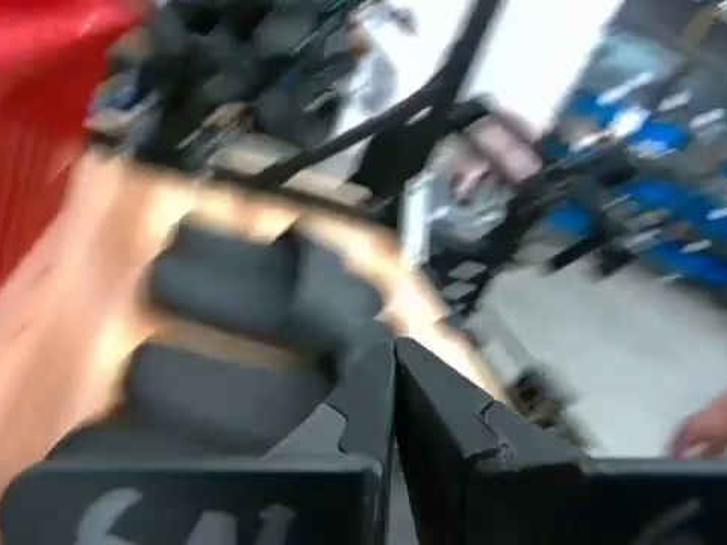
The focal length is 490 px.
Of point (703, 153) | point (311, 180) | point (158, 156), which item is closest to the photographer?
point (158, 156)

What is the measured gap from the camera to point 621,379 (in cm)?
318.6

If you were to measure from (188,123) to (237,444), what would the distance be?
514mm

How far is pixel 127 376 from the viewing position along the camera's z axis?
0.290 meters

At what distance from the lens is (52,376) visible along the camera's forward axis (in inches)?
12.22

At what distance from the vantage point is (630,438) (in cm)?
254.5

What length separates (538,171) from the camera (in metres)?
0.883

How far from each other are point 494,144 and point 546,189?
0.135 meters

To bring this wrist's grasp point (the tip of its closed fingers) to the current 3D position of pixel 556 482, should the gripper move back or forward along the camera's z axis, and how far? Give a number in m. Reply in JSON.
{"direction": "back", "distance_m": 0.070}

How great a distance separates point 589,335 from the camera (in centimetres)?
366.4

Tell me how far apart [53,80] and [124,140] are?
0.430 meters

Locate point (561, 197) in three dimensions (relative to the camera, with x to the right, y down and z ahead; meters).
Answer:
(0.347, -0.132, 0.868)

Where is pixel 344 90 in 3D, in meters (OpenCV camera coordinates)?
(-0.025, -0.239, 0.643)

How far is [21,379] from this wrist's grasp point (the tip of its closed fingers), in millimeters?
295

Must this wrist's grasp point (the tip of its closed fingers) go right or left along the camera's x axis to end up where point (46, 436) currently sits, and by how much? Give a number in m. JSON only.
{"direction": "left", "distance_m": 0.188}

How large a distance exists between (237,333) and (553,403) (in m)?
0.287

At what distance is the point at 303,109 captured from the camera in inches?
23.86

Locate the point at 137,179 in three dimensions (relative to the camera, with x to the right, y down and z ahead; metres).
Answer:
(-0.295, -0.122, 0.632)

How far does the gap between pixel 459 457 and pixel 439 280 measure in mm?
855

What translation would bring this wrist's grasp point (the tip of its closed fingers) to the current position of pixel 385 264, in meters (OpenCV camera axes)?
(0.024, -0.032, 0.607)

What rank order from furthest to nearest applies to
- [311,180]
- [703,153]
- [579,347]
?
[703,153]
[579,347]
[311,180]

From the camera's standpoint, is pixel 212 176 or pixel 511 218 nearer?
pixel 212 176

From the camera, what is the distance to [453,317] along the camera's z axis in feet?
2.057

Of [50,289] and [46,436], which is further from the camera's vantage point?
[50,289]

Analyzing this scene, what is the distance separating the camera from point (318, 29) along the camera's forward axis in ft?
1.960

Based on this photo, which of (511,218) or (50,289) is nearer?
(50,289)

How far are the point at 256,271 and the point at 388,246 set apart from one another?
1.122 feet
